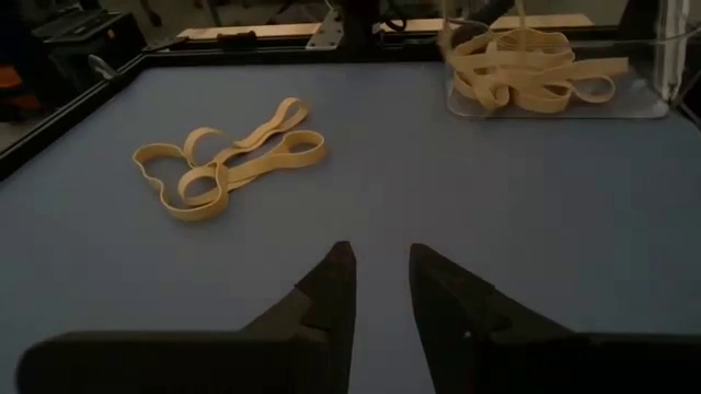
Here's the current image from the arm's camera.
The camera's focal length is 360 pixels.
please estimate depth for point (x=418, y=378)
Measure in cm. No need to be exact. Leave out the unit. 21
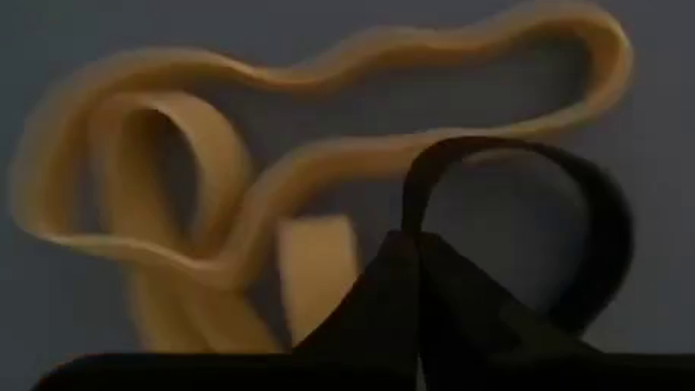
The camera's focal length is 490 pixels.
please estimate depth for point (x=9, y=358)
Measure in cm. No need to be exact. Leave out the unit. 15
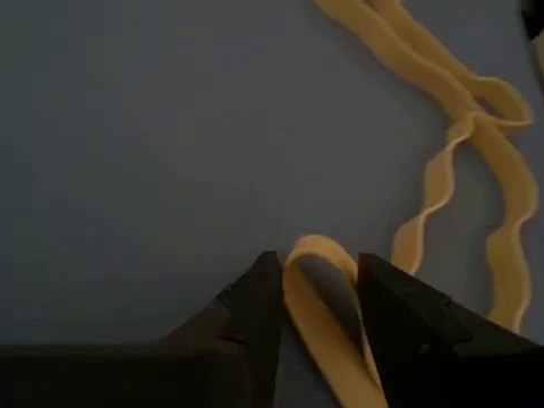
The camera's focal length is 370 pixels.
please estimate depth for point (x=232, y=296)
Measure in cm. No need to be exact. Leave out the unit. 8
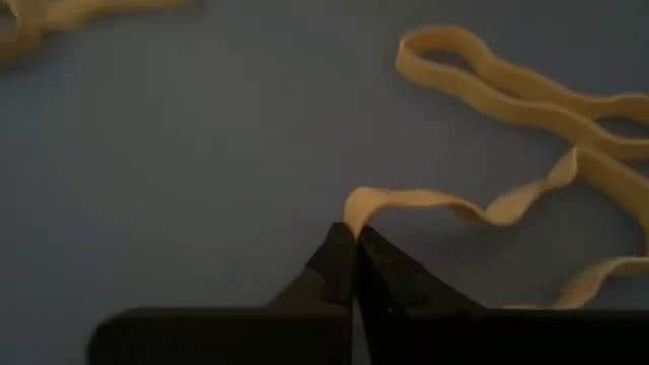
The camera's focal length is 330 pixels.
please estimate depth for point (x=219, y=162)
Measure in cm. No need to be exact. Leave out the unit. 16
